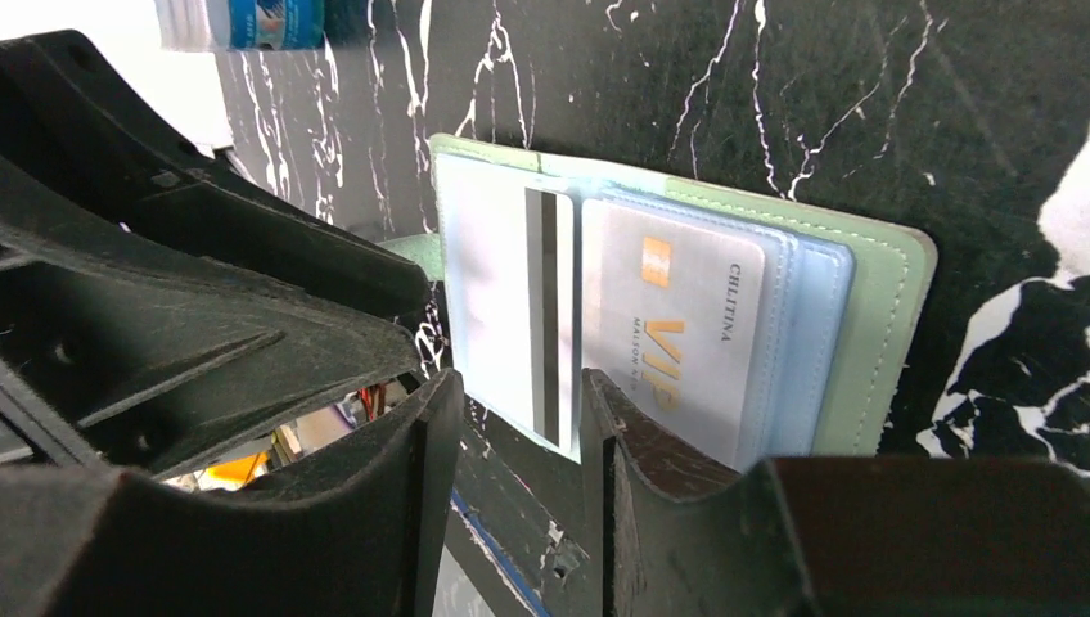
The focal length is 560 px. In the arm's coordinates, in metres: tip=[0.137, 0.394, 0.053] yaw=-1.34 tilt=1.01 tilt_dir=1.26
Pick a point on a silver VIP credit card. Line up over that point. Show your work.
Silver VIP credit card: at (671, 270)
Going straight down, the gripper lands at: (585, 353)
Gap right in the picture ≈ 0.028 m
Gap up in the picture ≈ 0.033 m
Picture right, in the arm's axes = (cos(yaw), sin(yaw)) = (cos(-1.34), sin(-1.34)) = (0.229, -0.973)
Picture up, in the arm's axes = (-sin(yaw), cos(yaw)) = (0.973, 0.229)
Move = gap right × picture right + gap up × picture up = 0.028 × (0.229, -0.973) + 0.033 × (0.973, 0.229) = (0.039, -0.020) m
Goal = tip + move = (0.137, 0.394) + (0.039, -0.020) = (0.176, 0.374) m
Distance to move = √(0.039² + (-0.020)²) = 0.044 m
Lined up before the move (within 0.02 m)? 0.044 ≥ 0.02, so no
